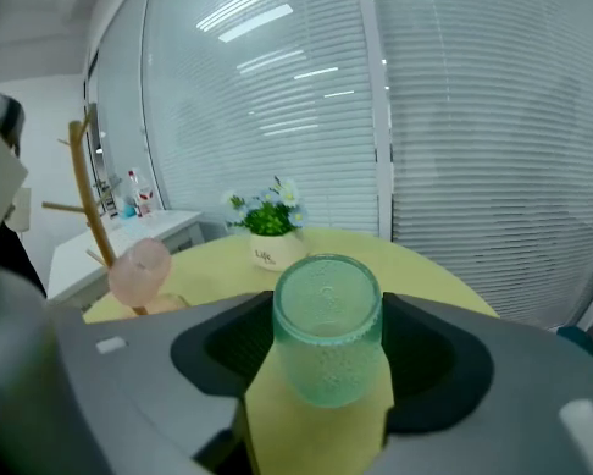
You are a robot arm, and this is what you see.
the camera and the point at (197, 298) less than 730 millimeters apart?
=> yes
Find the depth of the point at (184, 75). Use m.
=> 0.522 meters from the camera.
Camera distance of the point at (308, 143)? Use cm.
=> 47.4 centimeters from the camera.
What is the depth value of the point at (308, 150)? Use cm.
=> 48.5 centimeters or so.
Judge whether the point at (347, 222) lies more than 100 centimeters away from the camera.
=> no
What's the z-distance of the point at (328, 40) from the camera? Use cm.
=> It's 30.2 centimeters away.
